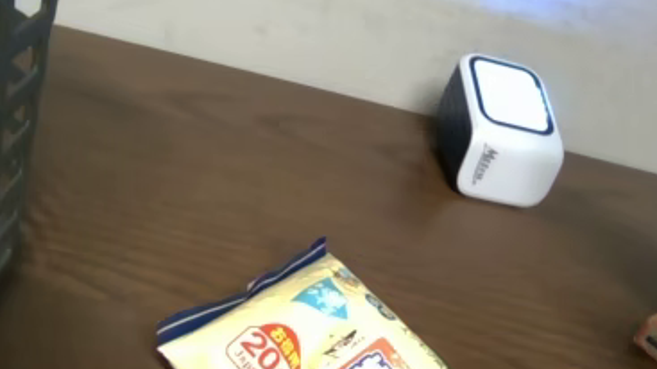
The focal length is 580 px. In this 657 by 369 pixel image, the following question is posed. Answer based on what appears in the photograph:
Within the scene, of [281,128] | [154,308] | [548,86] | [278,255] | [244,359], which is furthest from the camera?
[548,86]

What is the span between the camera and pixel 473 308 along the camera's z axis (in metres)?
0.405

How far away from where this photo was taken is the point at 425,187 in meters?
0.520

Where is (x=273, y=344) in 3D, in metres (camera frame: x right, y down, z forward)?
(-0.027, 0.076, 0.271)

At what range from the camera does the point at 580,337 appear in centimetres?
41.8

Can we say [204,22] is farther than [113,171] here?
Yes

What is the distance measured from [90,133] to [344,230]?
20.4 cm

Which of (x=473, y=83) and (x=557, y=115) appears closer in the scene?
(x=473, y=83)

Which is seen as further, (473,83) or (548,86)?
(548,86)

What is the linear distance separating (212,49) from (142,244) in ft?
0.966

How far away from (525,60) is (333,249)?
337 mm

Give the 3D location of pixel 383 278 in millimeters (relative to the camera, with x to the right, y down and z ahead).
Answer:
(37, 64, 398)

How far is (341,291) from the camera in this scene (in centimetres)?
30.8

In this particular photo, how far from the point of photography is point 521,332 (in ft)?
1.316

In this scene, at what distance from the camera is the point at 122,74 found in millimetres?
515

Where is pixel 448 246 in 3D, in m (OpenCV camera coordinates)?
(0.090, 0.048, 0.457)

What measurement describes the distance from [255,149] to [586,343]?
0.925 ft

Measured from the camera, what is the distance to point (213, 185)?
1.381 feet

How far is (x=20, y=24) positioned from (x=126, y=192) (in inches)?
7.85

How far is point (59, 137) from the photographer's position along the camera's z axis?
0.409 meters

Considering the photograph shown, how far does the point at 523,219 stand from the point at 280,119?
23.3 centimetres

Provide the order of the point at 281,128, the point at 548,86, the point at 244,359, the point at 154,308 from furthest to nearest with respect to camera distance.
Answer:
the point at 548,86 → the point at 281,128 → the point at 154,308 → the point at 244,359

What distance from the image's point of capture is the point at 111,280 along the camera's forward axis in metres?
0.315
